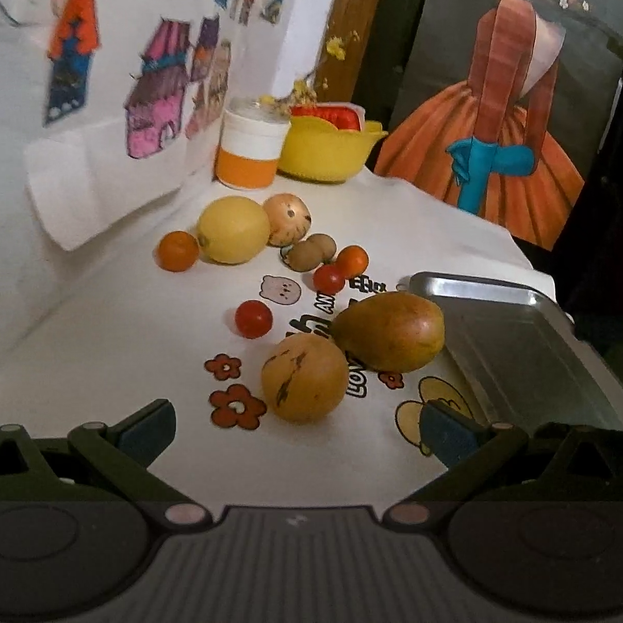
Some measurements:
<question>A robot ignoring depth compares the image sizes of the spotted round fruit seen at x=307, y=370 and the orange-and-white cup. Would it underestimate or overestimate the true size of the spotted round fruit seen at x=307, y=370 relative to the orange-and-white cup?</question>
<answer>overestimate</answer>
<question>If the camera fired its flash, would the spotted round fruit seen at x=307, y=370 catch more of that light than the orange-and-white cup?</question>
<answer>yes</answer>
